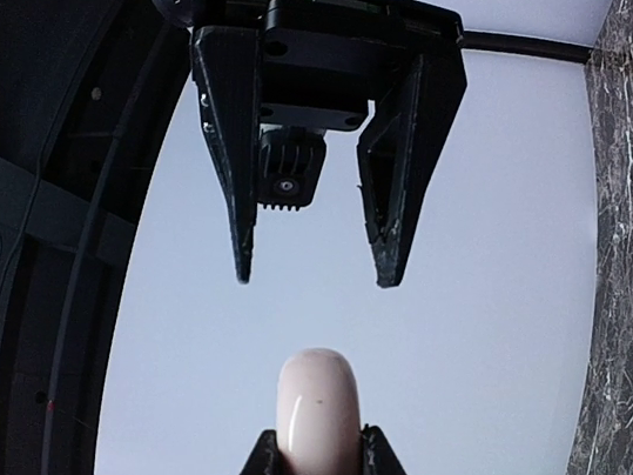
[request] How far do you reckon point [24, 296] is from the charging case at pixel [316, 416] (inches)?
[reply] 109.4 in
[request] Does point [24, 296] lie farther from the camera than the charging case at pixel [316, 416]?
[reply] yes
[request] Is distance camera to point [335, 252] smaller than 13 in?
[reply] no
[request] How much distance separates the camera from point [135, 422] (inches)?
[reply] 29.8 in
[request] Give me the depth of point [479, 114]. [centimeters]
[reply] 72.7 cm
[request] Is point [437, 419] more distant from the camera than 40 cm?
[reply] yes
